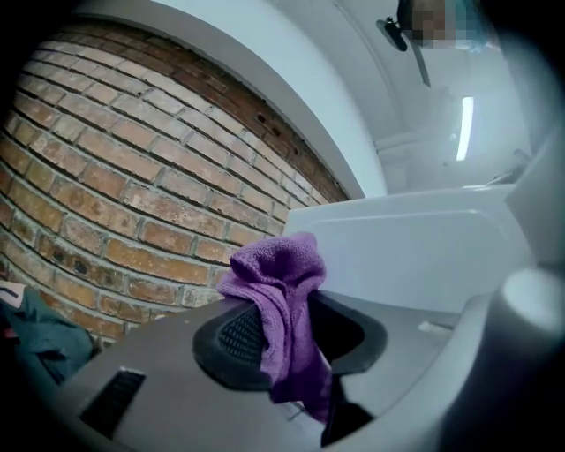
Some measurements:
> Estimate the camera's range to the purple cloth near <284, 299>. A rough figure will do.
About 9 cm from the camera.
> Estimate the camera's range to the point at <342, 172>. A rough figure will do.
About 65 cm from the camera.
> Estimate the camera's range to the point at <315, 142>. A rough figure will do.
About 52 cm from the camera.
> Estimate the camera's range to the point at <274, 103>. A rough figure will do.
About 39 cm from the camera.
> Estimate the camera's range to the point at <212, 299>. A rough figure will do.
About 28 cm from the camera.
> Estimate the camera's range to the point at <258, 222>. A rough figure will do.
About 39 cm from the camera.
